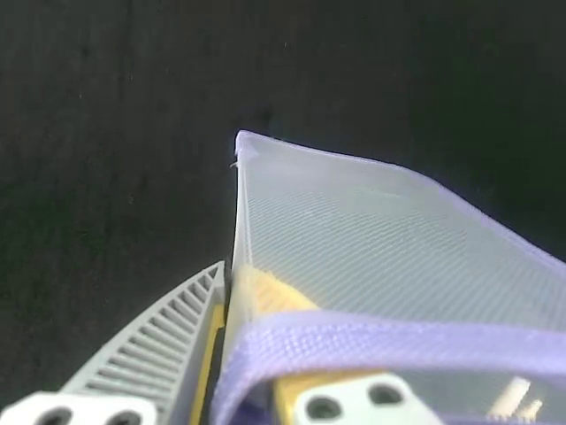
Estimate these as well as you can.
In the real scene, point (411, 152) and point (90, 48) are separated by 0.214 m, point to point.
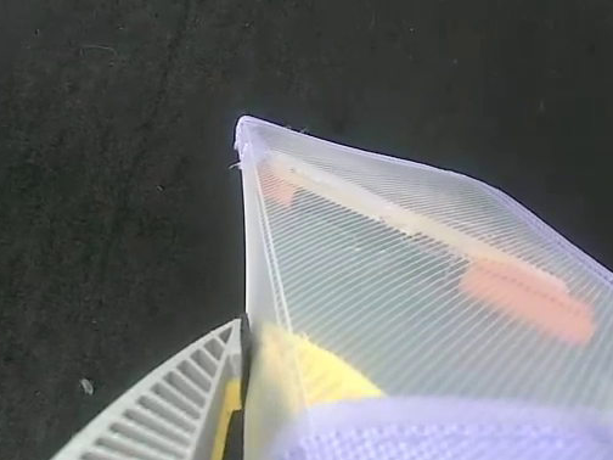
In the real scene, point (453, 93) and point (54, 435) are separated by 0.249 m, point to point.
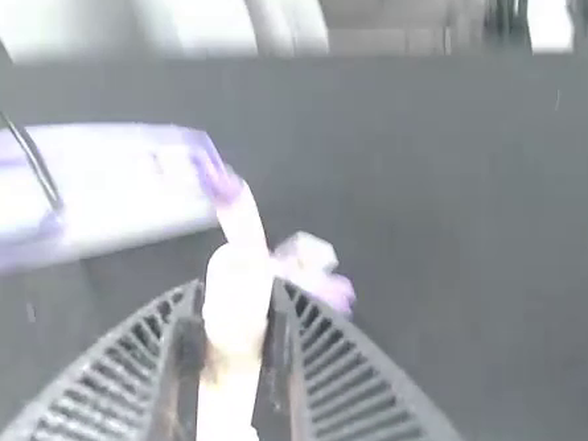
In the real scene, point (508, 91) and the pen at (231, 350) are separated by 0.376 m, point to point.
